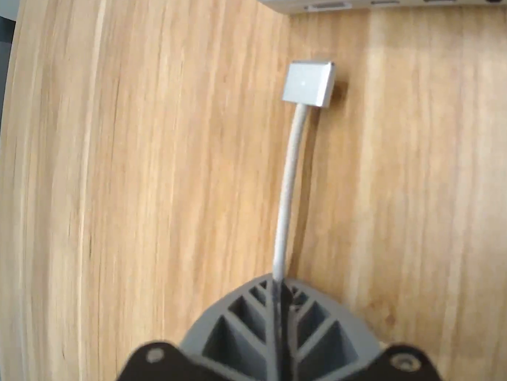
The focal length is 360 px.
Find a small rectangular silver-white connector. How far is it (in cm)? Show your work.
Location: (310, 79)
Edge pixels: (305, 104), (313, 60)
Size in pixels = √((313 − 305)² + (104 − 60)²) = 45 px
Physical size ≈ 1.3 cm
Depth = focal length × physical size / size in pixels = 360 × 1.3 / 45 = 10.4 cm
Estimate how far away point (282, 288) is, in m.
0.110
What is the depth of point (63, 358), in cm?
25.0
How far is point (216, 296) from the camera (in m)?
0.142
